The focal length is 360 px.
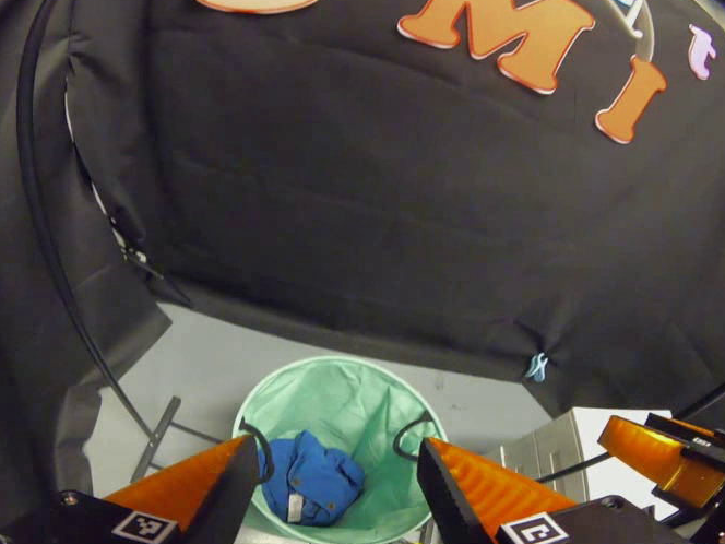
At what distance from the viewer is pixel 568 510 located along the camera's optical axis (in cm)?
6.4

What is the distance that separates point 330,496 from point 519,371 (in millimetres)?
1030

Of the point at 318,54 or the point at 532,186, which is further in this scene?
the point at 532,186

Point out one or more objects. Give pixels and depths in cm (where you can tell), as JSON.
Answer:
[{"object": "shirt", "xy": [311, 479], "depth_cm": 58.4}, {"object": "hamper", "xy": [381, 523]}]

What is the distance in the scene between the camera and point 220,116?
578mm

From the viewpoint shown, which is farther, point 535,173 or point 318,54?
point 535,173

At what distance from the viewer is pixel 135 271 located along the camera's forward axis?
2.748 feet

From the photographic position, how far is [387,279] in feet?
3.043

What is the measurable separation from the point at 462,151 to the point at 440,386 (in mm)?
940

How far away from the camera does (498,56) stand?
19.07 inches

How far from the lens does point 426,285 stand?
3.108 feet

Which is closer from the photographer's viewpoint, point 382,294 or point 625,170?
point 625,170

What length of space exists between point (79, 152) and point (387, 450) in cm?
99.1

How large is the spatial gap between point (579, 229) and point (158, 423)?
1214mm

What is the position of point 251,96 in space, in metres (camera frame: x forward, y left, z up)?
(0.550, 0.199, 0.374)

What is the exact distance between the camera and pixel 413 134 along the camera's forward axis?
0.622 metres

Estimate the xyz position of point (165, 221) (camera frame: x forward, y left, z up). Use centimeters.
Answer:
(76.8, 49.0, 15.3)

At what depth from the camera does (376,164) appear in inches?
26.59
